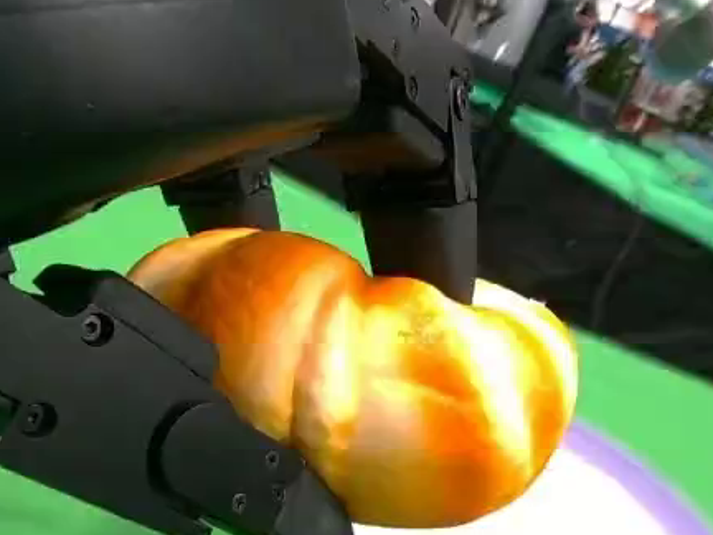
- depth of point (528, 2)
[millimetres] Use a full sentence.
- The estimated depth of point (528, 2) from the camera is 1622 mm.
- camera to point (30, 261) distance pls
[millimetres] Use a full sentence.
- The distance from the camera to point (30, 261) is 366 mm.
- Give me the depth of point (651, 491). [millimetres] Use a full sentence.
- Along the camera's viewing axis, point (651, 491) is 327 mm out.
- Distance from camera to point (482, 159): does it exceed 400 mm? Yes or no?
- yes
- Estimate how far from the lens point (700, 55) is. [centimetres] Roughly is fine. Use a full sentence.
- Seen from the camera, point (700, 55) lies at a depth of 150 cm.
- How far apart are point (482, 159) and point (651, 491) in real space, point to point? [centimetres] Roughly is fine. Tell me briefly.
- Straight-line distance, point (482, 159) to point (651, 491): 67 cm.
